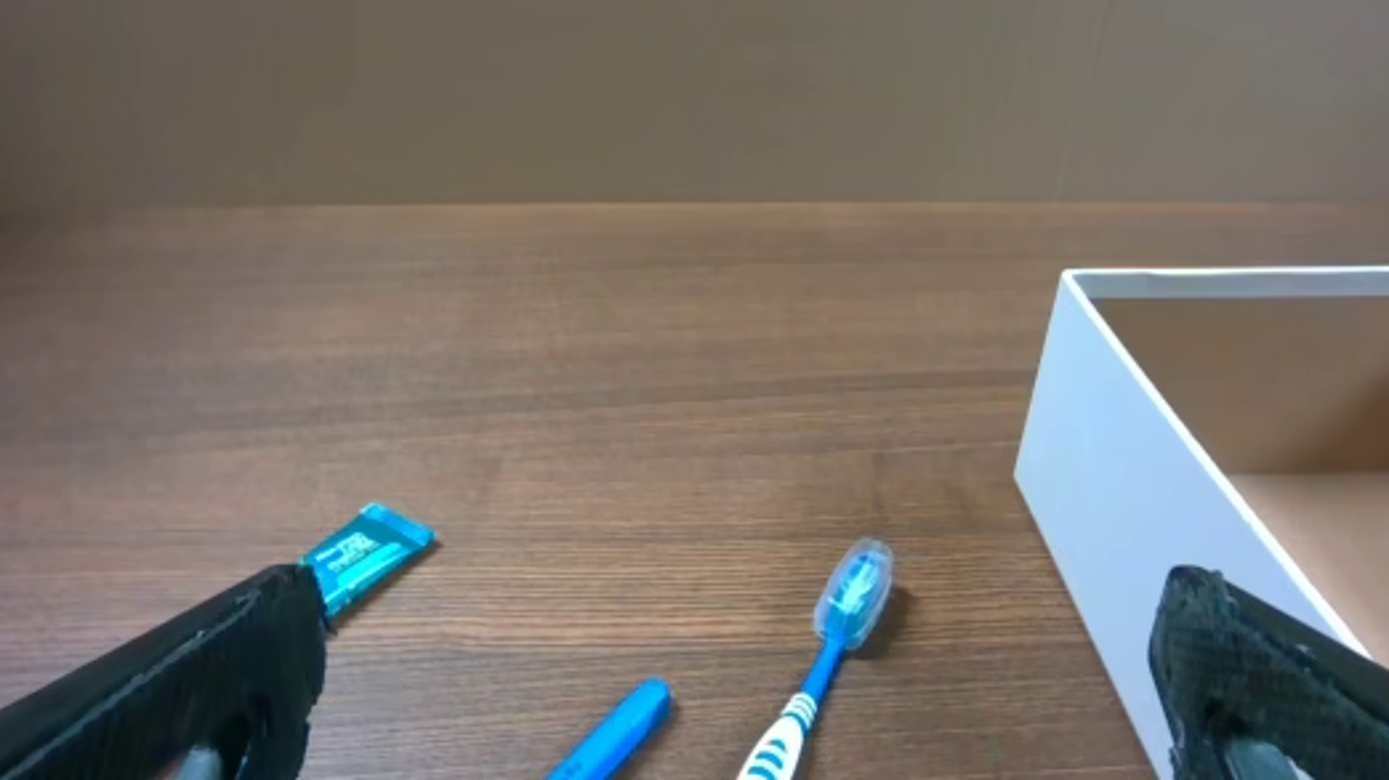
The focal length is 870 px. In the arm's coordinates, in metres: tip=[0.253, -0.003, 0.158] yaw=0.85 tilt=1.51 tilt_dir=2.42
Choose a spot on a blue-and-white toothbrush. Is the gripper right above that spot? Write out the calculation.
Blue-and-white toothbrush: at (858, 589)
Going straight down, the gripper lands: below the picture
Error right in the picture ≈ 0.043 m
Error up in the picture ≈ 0.140 m
Picture right, in the arm's axes = (cos(yaw), sin(yaw)) = (cos(0.85), sin(0.85)) = (0.660, 0.751)
Picture up, in the arm's axes = (-sin(yaw), cos(yaw)) = (-0.751, 0.660)
Move = error right × picture right + error up × picture up = 0.043 × (0.660, 0.751) + 0.140 × (-0.751, 0.660) = (-0.077, 0.125) m
Goal = tip + move = (0.253, -0.003) + (-0.077, 0.125) = (0.176, 0.122) m
Distance to move = √((-0.077)² + 0.125²) = 0.147 m
Lined up (within 0.02 m)? 0.147 ≥ 0.02, so no
